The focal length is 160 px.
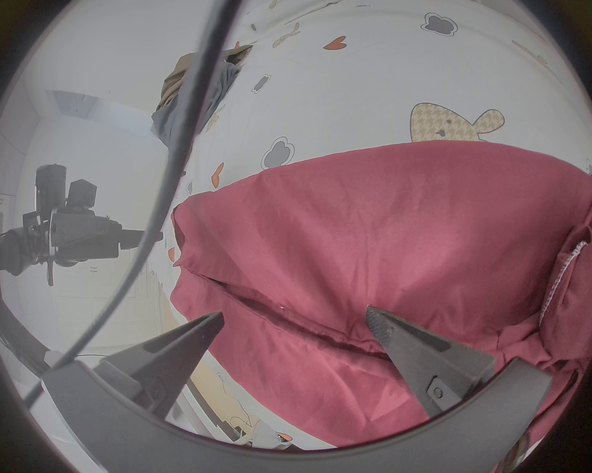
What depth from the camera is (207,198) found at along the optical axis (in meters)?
0.207

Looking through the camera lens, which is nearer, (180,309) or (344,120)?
(344,120)

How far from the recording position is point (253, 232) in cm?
15.0

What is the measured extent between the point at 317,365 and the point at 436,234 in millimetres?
117

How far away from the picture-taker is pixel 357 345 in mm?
89

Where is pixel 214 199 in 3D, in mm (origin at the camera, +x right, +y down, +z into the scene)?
(-107, -49, 197)

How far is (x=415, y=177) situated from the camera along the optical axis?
0.259 feet

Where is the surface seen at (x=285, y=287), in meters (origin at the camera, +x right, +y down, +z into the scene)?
(-0.008, 0.042, 0.130)

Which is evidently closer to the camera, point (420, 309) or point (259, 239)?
point (420, 309)

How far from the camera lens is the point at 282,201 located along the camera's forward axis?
14.1 cm

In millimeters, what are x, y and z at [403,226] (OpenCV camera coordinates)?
(64, -6, 84)

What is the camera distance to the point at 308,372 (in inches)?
3.98

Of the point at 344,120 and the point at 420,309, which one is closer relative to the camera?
the point at 420,309

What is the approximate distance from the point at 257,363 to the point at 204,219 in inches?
7.41

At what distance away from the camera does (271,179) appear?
148 millimetres

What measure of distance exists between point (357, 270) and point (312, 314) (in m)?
0.048

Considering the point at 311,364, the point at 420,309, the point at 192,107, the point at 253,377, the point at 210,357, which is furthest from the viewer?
the point at 192,107

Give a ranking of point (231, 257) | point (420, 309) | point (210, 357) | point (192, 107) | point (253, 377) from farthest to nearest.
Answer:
1. point (192, 107)
2. point (210, 357)
3. point (231, 257)
4. point (253, 377)
5. point (420, 309)

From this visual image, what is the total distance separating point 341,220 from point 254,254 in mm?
86

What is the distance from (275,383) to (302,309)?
76mm

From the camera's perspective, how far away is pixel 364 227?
0.098 metres

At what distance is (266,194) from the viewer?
5.90 inches

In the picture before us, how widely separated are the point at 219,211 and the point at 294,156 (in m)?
0.113
